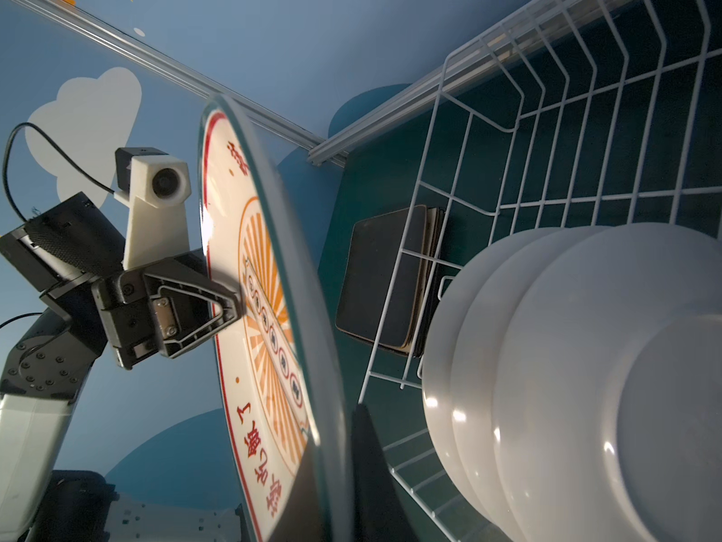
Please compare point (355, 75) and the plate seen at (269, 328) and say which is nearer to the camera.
the plate seen at (269, 328)
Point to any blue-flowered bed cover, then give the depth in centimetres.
not in frame
